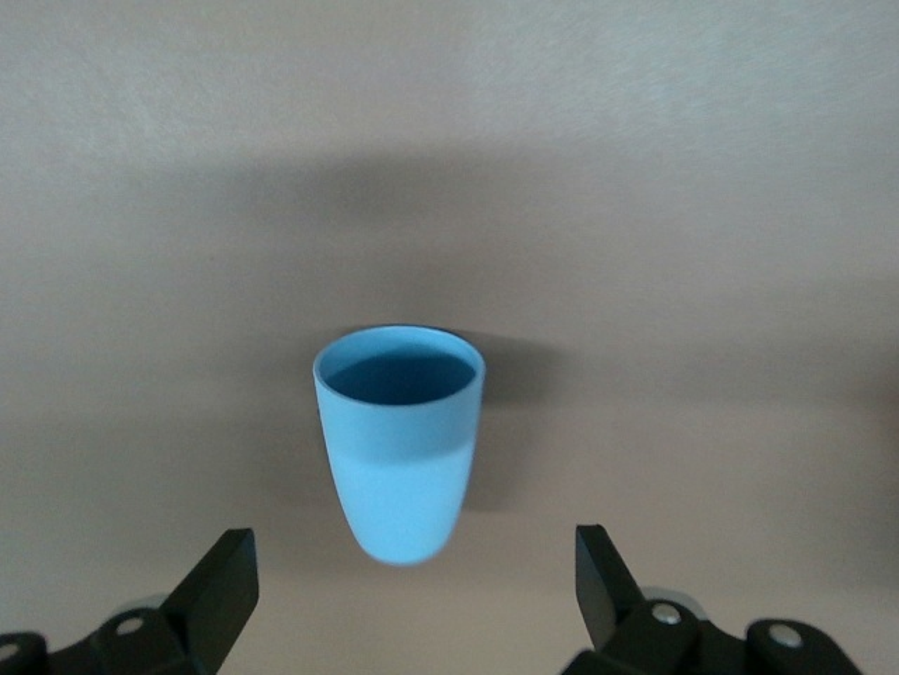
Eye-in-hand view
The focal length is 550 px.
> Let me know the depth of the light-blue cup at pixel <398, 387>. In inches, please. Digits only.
11
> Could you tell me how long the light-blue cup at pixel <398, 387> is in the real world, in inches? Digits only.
5
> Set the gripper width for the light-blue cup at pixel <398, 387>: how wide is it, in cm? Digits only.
7
